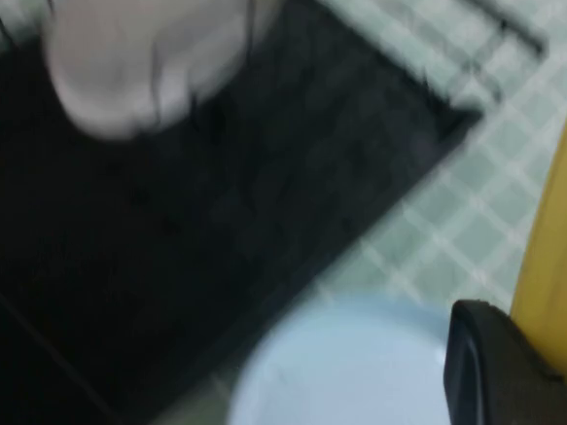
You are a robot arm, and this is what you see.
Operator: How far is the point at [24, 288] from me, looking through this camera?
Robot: 381 millimetres
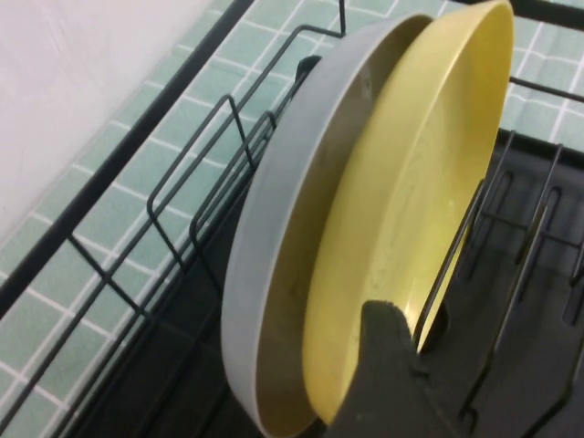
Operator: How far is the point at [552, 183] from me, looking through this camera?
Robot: 360 millimetres
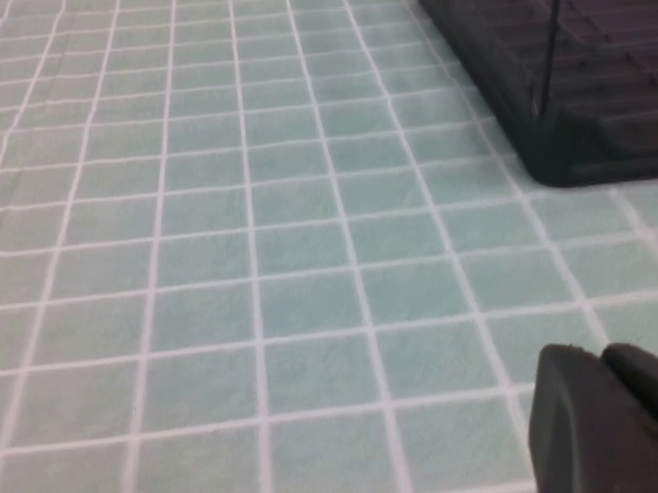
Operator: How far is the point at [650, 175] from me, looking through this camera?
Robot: 396 millimetres
